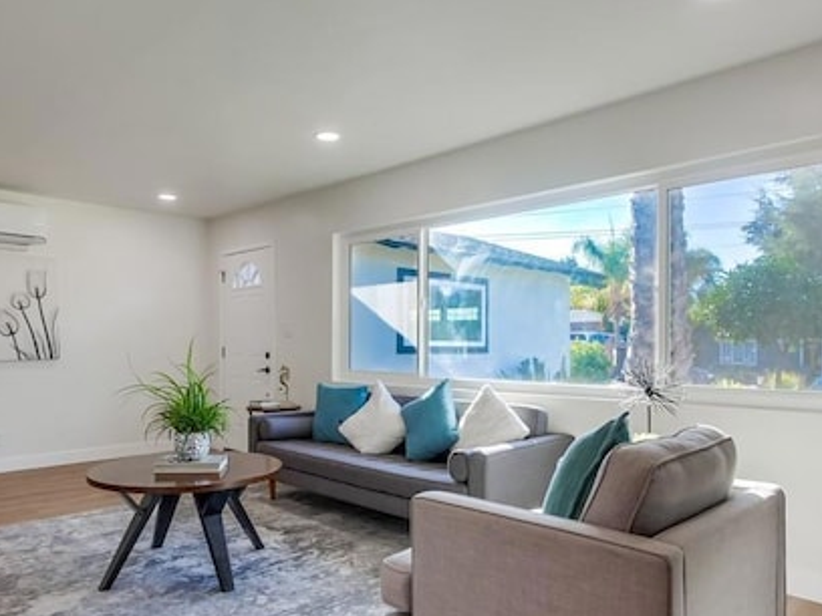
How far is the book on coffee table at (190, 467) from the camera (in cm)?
311.5
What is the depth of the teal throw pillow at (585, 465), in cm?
177.6
